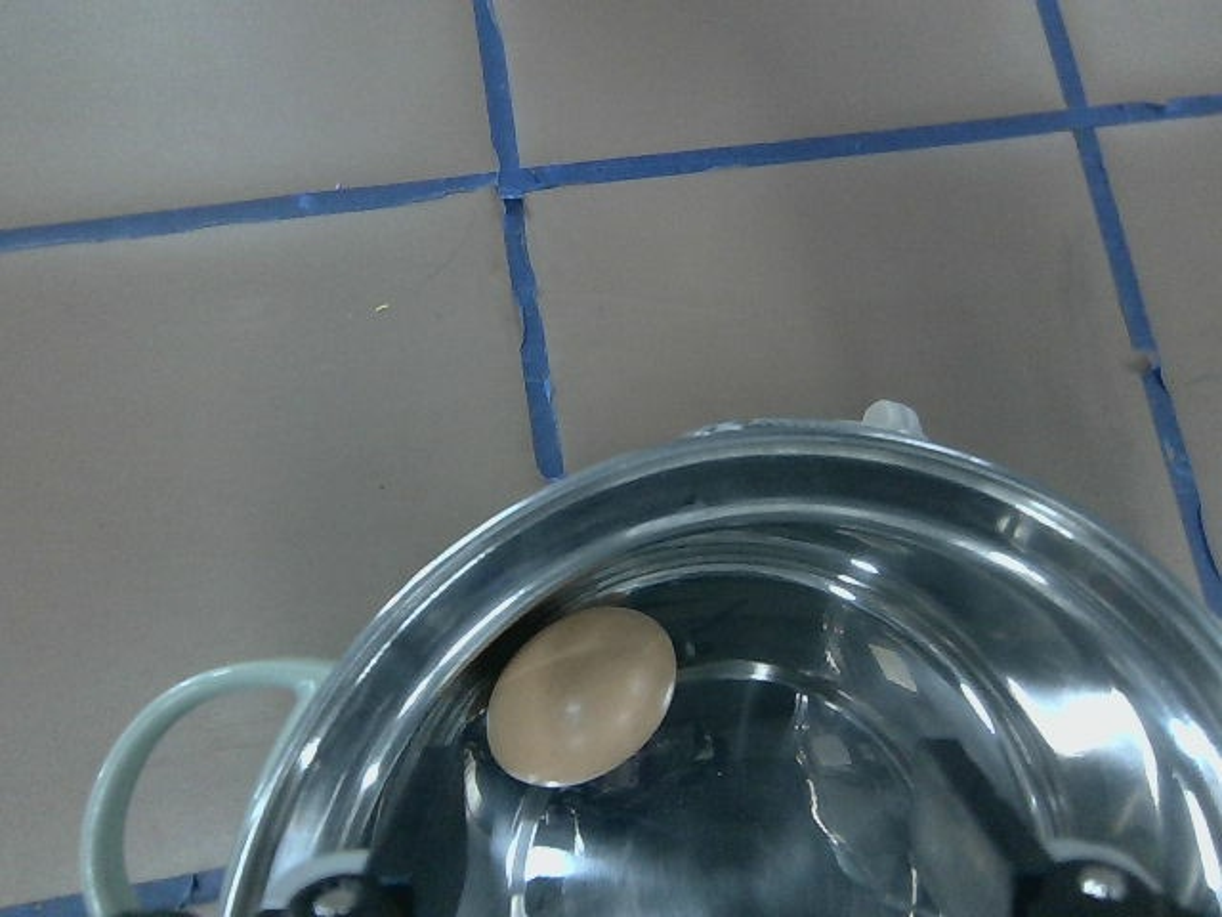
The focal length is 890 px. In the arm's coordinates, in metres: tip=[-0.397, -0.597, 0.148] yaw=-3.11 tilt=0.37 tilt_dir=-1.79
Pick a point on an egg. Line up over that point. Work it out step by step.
Egg: at (579, 702)
Spot straight below the gripper: (636, 748)
Error right in the picture: about -0.017 m
Error up in the picture: about 0.013 m
Picture right, in the arm's axes = (cos(yaw), sin(yaw)) = (cos(-3.11), sin(-3.11)) = (-1.000, -0.032)
Picture up, in the arm's axes = (-sin(yaw), cos(yaw)) = (0.032, -1.000)
Move = error right * picture right + error up * picture up = -0.017 * (-1.000, -0.032) + 0.013 * (0.032, -1.000) = (0.017, -0.012) m
New position = tip + move = (-0.397, -0.597) + (0.017, -0.012) = (-0.380, -0.609) m
Distance to move = sqrt(0.017^2 + (-0.012)^2) = 0.021 m
Already lined up (within 0.02 m)? 0.021 >= 0.02, so no
